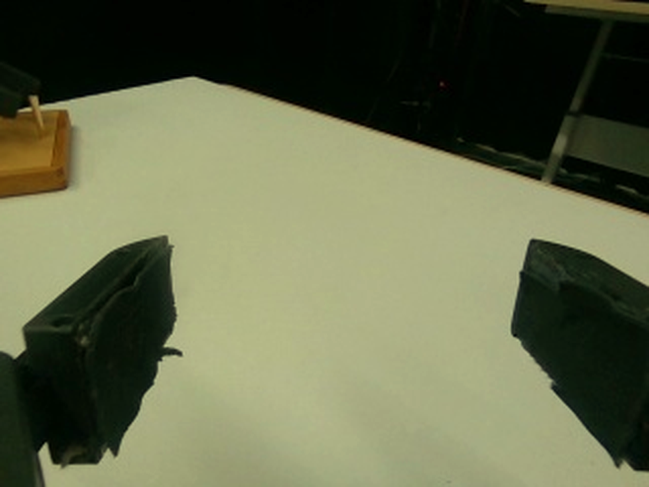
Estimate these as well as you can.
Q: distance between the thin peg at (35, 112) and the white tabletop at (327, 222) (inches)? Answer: approx. 12.3 in
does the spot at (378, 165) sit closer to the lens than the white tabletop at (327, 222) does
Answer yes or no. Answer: no
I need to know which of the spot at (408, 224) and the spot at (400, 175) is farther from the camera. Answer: the spot at (400, 175)
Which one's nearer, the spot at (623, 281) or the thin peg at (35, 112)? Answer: the spot at (623, 281)
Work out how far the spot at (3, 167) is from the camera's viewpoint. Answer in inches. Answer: approx. 14.0 in
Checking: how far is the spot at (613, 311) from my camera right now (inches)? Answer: approx. 2.8 in
